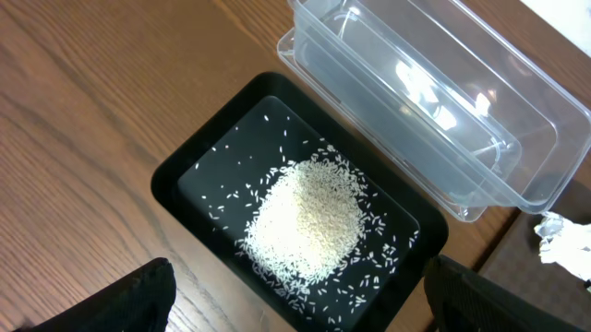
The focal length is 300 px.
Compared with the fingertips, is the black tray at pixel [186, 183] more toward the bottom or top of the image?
The black tray at pixel [186, 183] is closer to the top edge than the fingertips.
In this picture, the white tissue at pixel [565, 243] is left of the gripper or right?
Right, that's it.
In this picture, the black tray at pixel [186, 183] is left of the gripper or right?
Left, that's it.
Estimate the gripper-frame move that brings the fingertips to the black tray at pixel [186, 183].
It's 12.3 cm left, 9.0 cm down and 21.8 cm forward.
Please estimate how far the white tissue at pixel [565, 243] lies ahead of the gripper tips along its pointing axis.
Approx. 19.7 cm.
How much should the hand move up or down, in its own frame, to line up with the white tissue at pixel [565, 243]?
The gripper should go 15.7 cm down.
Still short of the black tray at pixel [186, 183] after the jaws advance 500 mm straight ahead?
No.
